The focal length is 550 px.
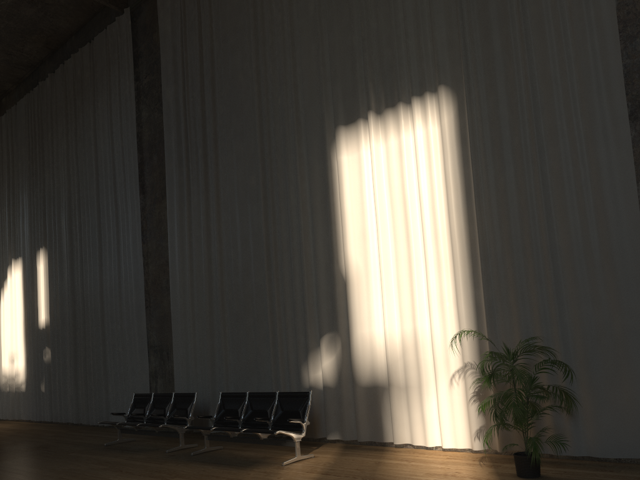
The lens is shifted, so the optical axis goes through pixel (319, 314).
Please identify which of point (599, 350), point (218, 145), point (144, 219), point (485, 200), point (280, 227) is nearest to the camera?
point (599, 350)

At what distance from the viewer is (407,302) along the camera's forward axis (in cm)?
698

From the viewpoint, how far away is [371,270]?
288 inches

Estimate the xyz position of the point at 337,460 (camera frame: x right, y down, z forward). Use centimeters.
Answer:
(21, 177, 662)

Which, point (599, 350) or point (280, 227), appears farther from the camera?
point (280, 227)

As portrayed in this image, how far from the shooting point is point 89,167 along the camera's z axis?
12323mm

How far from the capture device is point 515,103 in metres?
6.08

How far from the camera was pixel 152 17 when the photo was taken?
11.1 metres

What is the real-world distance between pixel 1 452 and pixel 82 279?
4469 mm

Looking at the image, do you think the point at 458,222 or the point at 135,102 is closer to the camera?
the point at 458,222

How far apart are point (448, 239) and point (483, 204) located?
58 cm

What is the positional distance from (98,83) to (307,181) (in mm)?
6907

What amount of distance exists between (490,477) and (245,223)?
18.2 feet

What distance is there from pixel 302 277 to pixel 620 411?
14.7 ft

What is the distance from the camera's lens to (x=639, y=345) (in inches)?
209

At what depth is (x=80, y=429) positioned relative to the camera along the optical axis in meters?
12.2

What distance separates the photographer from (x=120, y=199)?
37.6ft

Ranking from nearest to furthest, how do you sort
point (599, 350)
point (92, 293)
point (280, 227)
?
point (599, 350), point (280, 227), point (92, 293)

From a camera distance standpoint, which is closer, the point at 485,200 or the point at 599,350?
the point at 599,350

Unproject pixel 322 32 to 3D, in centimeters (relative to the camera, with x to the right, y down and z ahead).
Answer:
(4, -407, 794)

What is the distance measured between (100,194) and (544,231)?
9.62 m

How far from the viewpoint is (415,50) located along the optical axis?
22.8 feet

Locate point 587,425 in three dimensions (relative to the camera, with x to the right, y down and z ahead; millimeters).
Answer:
(2732, 1135, 5616)
